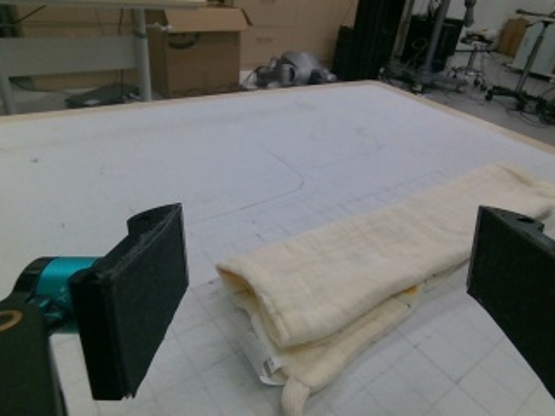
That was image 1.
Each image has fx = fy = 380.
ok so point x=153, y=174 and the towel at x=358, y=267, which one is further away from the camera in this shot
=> point x=153, y=174
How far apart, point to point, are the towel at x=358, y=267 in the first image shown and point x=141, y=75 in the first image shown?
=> about 192.0 cm
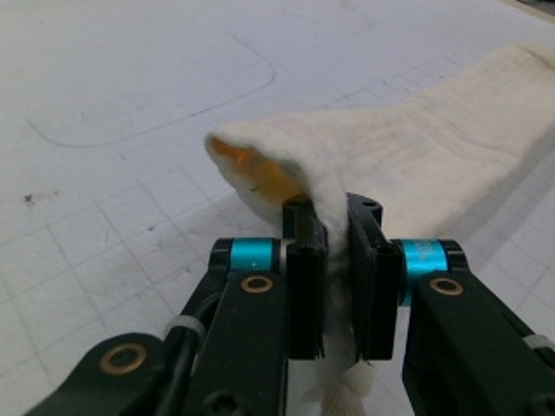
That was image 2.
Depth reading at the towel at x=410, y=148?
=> about 19.3 cm
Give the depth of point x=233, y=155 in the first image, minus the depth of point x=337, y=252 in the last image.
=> 26.0 cm
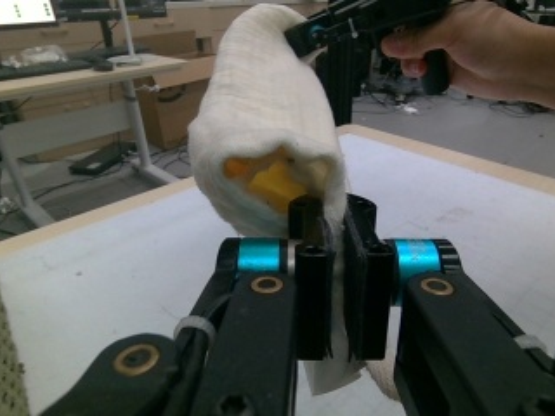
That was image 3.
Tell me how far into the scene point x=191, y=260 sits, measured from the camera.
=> about 39.8 cm
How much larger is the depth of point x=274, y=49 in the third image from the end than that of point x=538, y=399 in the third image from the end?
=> about 287.1 cm
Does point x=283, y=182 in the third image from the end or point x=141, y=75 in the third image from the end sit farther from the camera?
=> point x=141, y=75 in the third image from the end
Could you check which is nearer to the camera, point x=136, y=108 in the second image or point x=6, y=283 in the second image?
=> point x=6, y=283 in the second image
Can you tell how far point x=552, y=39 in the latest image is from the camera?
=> about 25.3 cm
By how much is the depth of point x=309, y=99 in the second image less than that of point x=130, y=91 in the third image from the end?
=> 202.5 cm
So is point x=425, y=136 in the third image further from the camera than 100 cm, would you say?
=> yes
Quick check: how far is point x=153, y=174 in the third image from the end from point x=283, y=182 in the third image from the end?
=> about 10.8 cm
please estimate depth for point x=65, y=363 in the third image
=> about 29.3 cm
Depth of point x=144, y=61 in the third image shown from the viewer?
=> about 159.4 cm
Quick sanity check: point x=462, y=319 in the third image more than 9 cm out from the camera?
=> no
